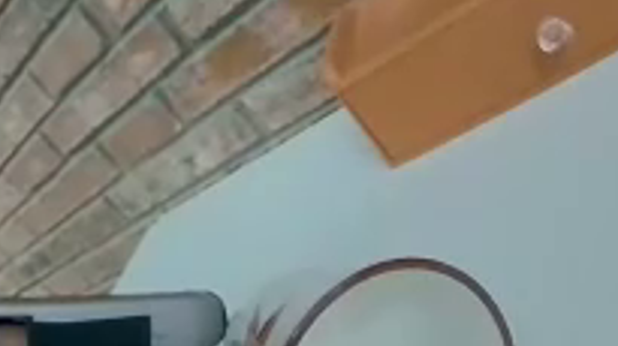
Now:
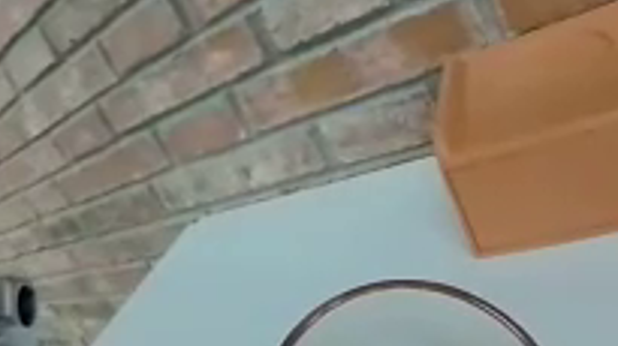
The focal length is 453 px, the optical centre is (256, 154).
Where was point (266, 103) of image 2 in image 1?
[192, 91]
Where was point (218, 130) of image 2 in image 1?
[155, 128]
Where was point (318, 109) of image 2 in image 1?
[238, 86]
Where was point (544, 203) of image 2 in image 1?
[432, 100]
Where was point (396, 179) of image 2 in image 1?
[322, 132]
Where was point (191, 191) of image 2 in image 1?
[145, 194]
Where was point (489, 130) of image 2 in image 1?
[371, 51]
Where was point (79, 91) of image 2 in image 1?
[22, 123]
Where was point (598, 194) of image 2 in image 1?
[477, 80]
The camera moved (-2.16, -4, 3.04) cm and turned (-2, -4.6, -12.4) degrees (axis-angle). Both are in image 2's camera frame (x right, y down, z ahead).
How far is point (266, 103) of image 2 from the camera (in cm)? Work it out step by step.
In image 1: (192, 91)
Lens distortion: small
Corrected for the turn = (192, 91) rotated by (2, 4.6, 12.4) degrees = (245, 67)
Shift in y = 67 - 103 = -36 px
Pixels from centre = 67 - 154 = -87 px
Depth = (focal length * move down - pixels from centre * move ahead) / shift = (453 * (-4) - (-87) * 3.04) / (-36) = (-1812 - (-264.48)) / (-36) = -1547.52 / (-36) = 43.0 cm
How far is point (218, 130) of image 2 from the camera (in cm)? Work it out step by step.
In image 1: (155, 128)
Lens distortion: small
Corrected for the turn = (155, 128) rotated by (2, 4.6, 12.4) degrees = (202, 96)
Shift in y = 96 - 130 = -34 px
Pixels from centre = 96 - 154 = -58 px
Depth = (focal length * move down - pixels from centre * move ahead) / shift = (453 * (-4) - (-58) * 3.04) / (-34) = (-1812 - (-176.32)) / (-34) = -1635.68 / (-34) = 48.1 cm
